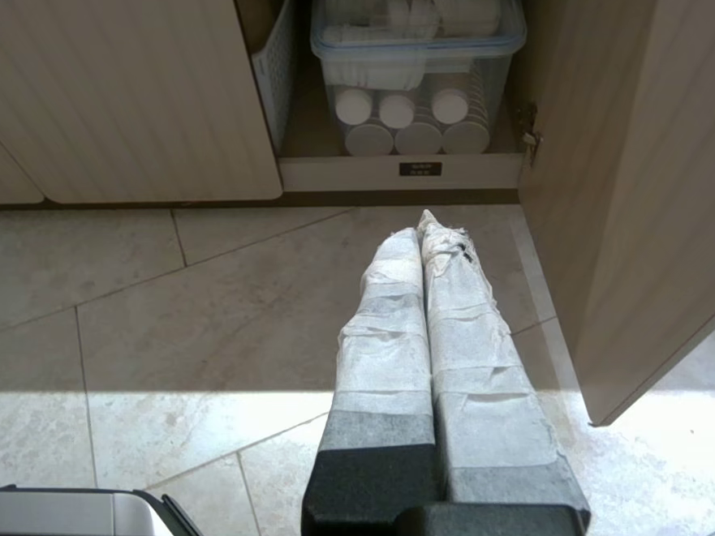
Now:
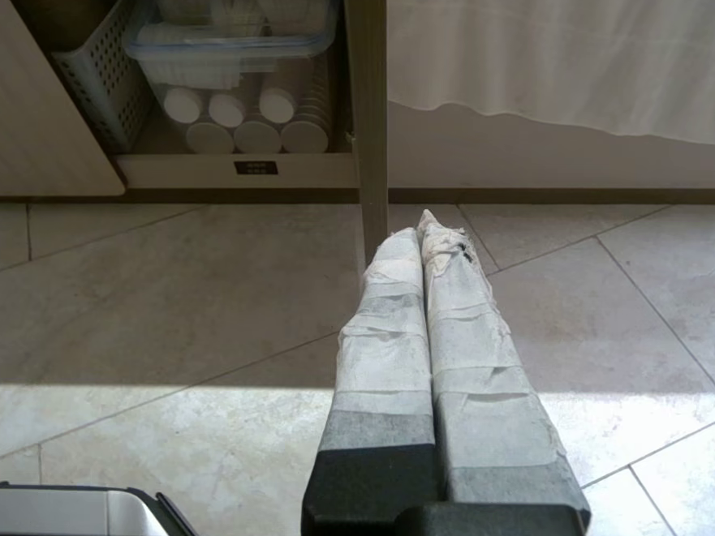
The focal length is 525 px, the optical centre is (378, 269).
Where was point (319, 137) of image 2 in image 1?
[481, 138]
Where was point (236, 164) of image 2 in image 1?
[401, 165]
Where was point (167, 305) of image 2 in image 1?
[337, 309]
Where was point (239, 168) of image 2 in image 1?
[403, 169]
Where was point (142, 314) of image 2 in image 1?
[314, 318]
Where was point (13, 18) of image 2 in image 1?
[229, 21]
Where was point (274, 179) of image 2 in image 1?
[435, 180]
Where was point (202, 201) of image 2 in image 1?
[350, 204]
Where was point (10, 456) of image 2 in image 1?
[211, 465]
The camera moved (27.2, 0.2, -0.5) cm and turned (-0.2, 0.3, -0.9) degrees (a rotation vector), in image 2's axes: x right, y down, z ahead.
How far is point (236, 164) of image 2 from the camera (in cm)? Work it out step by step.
Same point in image 1: (401, 165)
Lens distortion: small
With the camera's turn undone = (401, 165) rotated by (0.2, -0.3, 0.9) degrees = (400, 163)
Disparity in x = 400 − 236 = 164 px
Pixels from centre = 400 − 378 = 22 px
Depth = (focal length × move right − pixels from centre × move ahead) ÷ disparity = (525 × 27.2 − 22 × (-0.5)) ÷ 164 = (14280 − (-11)) ÷ 164 = 14291 ÷ 164 = 87.1 cm
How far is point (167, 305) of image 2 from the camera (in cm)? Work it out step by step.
Same point in image 1: (337, 309)
Lens distortion: small
With the camera's turn undone = (337, 309) rotated by (0.2, -0.3, 0.9) degrees = (334, 307)
Disparity in x = 334 − 167 = 167 px
Pixels from centre = 334 − 378 = -44 px
Depth = (focal length × move right − pixels from centre × move ahead) ÷ disparity = (525 × 27.2 − (-44) × (-0.5)) ÷ 167 = (14280 − 22) ÷ 167 = 14258 ÷ 167 = 85.4 cm
